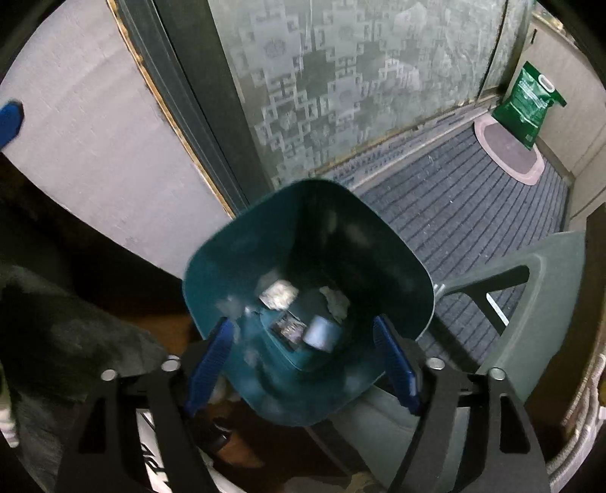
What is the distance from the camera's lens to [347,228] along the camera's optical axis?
30.3 cm

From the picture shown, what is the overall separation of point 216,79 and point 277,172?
206 mm

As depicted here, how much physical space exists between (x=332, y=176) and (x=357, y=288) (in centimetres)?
23.7

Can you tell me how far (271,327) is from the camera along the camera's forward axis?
46.2 centimetres

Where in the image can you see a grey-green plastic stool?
(537, 303)

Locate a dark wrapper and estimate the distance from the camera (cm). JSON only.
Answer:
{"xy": [288, 325], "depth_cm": 45.2}

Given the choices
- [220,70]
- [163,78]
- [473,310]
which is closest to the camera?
[163,78]

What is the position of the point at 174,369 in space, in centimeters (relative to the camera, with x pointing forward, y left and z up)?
(6.8, 4.7, -4.2)

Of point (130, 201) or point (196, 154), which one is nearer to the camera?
point (130, 201)

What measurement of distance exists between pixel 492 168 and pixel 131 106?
96.7cm

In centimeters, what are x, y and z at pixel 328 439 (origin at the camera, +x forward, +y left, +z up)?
(38.0, -5.5, -38.9)

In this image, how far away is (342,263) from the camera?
398mm

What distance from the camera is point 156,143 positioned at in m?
0.168

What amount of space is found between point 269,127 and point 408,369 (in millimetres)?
317

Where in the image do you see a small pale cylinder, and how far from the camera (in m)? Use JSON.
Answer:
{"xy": [320, 332], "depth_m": 0.424}

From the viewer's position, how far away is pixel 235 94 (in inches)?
8.24

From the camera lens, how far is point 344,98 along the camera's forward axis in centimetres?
30.9

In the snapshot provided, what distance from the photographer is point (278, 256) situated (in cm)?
38.7

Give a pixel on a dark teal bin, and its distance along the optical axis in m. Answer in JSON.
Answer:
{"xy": [264, 235], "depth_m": 0.313}

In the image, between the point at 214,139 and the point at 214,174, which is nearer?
the point at 214,139

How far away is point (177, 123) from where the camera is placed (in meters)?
0.178
